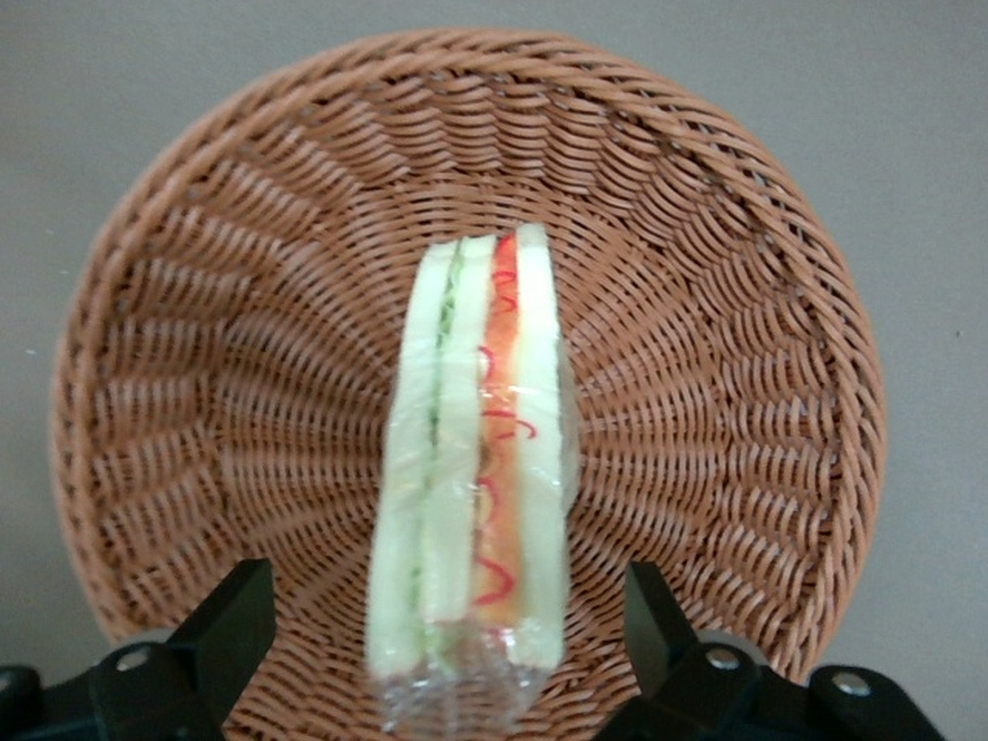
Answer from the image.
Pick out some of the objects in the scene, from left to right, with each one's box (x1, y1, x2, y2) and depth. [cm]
brown wicker basket: [52, 29, 885, 739]; 24.9 cm
wrapped sandwich: [366, 224, 577, 739]; 14.2 cm

